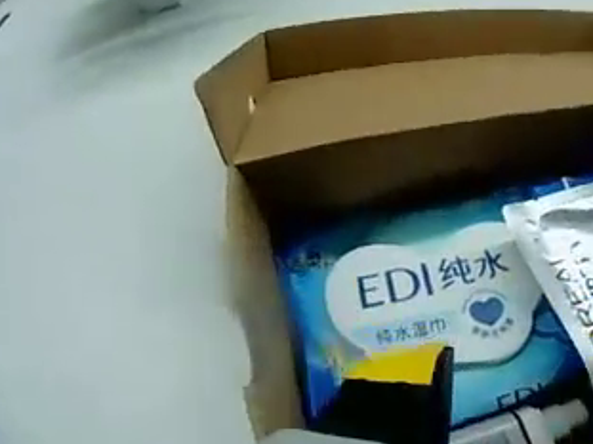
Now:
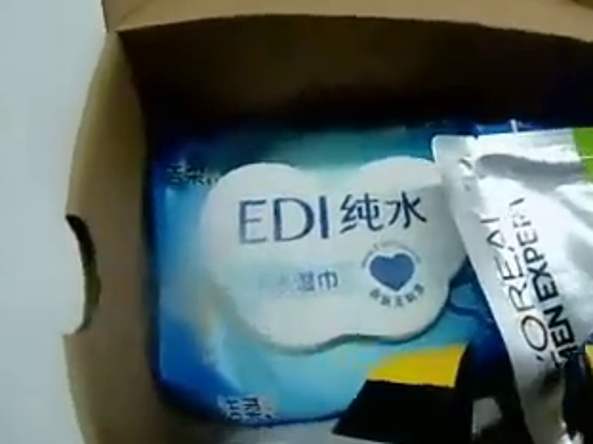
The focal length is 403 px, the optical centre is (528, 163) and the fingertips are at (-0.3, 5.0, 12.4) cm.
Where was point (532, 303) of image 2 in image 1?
out of view
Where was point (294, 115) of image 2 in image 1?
[387, 203]
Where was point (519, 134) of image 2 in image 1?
[570, 189]
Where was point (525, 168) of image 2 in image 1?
[578, 217]
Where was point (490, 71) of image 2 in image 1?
[538, 143]
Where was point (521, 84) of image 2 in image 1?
[566, 145]
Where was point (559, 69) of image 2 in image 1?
out of view
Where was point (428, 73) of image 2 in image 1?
[487, 152]
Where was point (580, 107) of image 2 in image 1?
out of view
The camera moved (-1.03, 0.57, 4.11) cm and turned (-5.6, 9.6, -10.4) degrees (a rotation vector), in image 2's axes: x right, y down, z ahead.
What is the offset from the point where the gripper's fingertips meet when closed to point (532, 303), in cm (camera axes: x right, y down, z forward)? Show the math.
In image 1: out of view, so can't triangulate
Depth ≈ 12.4 cm
Right of the camera ≈ 0.1 cm
Down from the camera ≈ 4.5 cm
Offset = (right, down, depth) - fingertips = (0.1, 4.5, 12.4) - (-0.3, 5.0, 12.4) = (0.4, -0.5, 0.0) cm
Between the fingers? yes
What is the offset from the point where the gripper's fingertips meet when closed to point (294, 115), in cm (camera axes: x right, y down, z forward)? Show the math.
In image 1: (387, 203)
Lens distortion: too large to triangulate
Depth ≈ 14.2 cm
Right of the camera ≈ -9.4 cm
Down from the camera ≈ -1.9 cm
Offset = (right, down, depth) - fingertips = (-9.4, -1.9, 14.2) - (-0.3, 5.0, 12.4) = (-9.1, -6.9, 1.8) cm
Between the fingers? no
